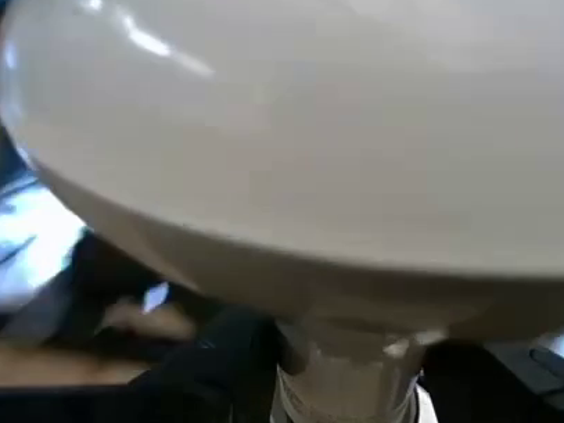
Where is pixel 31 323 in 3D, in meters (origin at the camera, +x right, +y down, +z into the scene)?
(-0.333, 0.149, 0.600)

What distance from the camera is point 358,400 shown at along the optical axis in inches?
3.60

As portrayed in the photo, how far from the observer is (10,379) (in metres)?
0.509

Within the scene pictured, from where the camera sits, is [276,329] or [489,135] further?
[276,329]

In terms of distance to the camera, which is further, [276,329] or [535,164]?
[276,329]

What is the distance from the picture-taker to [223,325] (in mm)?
82

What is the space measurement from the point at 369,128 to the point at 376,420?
6.8cm

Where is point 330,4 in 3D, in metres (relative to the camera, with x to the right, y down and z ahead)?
(0.007, -0.029, 0.064)

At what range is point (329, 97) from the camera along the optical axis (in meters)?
0.061

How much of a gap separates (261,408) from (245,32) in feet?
0.197

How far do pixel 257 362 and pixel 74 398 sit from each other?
3.8 cm

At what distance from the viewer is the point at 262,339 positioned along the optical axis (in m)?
0.078

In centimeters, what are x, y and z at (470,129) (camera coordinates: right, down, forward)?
(2.5, -1.1, 5.8)

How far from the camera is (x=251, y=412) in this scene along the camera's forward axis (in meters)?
0.068

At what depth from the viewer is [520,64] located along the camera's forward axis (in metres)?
0.060

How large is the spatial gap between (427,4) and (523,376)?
0.174 feet

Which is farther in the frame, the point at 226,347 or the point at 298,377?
the point at 298,377

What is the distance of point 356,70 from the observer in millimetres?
61

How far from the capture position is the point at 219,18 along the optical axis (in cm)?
6.8

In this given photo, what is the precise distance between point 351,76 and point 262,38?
1.4 cm
